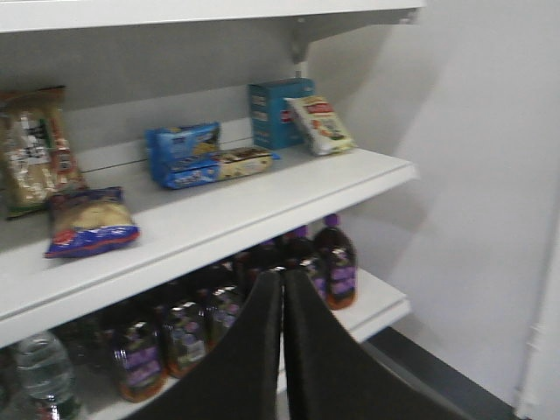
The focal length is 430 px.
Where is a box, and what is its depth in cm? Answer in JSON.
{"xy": [275, 130], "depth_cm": 100.4}
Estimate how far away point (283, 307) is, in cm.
10.0
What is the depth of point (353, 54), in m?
1.133
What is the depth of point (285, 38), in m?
1.103
